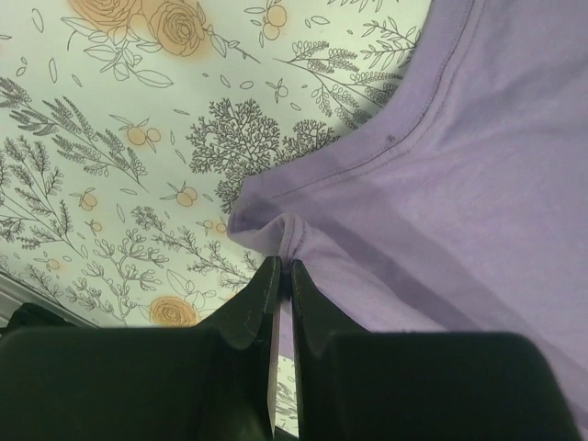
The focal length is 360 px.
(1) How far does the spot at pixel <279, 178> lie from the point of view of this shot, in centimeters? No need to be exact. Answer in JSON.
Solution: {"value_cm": 22}
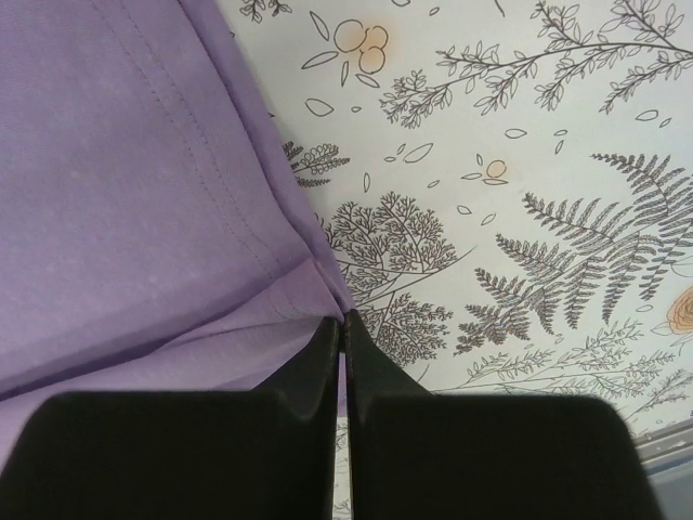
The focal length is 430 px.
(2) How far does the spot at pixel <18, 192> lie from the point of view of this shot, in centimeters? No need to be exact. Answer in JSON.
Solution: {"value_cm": 14}
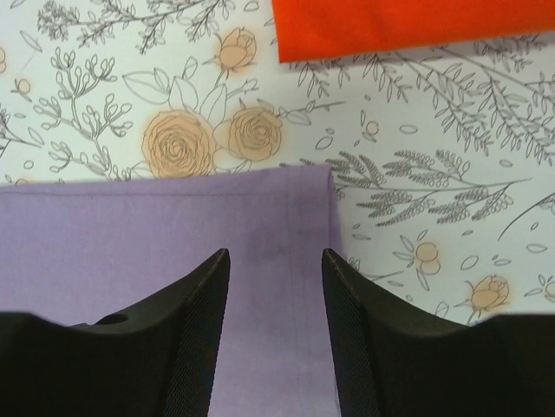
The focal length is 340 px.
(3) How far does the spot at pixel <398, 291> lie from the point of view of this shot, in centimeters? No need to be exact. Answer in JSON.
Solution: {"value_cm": 18}
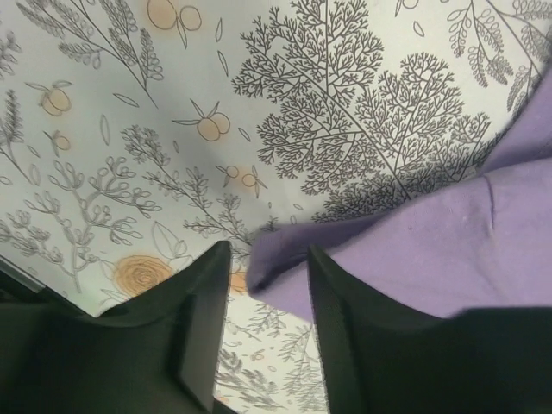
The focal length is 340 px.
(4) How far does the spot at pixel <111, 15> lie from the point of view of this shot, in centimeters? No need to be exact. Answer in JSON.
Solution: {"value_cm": 13}
